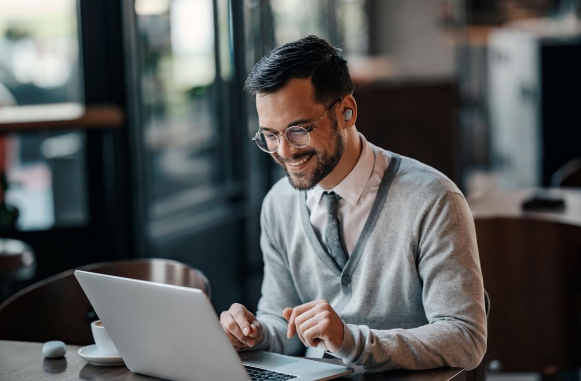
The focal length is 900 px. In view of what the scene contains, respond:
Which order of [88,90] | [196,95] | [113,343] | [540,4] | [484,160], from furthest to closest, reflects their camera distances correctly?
[484,160]
[540,4]
[196,95]
[88,90]
[113,343]

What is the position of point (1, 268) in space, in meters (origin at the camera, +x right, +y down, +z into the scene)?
(-0.94, 0.26, 2.94)

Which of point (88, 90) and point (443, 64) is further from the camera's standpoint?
point (443, 64)

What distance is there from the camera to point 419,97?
4327 millimetres

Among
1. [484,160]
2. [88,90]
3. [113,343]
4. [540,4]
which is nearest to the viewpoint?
[113,343]

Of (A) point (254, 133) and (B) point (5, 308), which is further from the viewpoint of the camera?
(A) point (254, 133)

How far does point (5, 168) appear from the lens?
412 centimetres

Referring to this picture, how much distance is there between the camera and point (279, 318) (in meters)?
1.83

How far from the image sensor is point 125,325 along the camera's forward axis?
1457 mm

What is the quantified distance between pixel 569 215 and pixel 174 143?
2.17 metres

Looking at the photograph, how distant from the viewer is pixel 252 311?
4552 millimetres

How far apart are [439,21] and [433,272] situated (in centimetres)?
834

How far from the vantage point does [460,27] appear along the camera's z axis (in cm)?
720

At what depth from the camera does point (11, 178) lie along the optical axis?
405 centimetres

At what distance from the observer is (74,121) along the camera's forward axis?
348 centimetres

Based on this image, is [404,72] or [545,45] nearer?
[545,45]

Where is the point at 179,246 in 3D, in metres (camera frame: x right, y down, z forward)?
(-0.52, 0.27, 4.27)

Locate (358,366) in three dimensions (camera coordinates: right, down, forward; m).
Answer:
(0.11, 0.29, 1.48)

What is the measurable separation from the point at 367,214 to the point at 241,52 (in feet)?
8.93

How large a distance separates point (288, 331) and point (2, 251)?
1.83m

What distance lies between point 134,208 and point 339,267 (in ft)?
7.49

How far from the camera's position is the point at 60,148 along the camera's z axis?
4.34 metres

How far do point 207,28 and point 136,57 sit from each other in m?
0.68
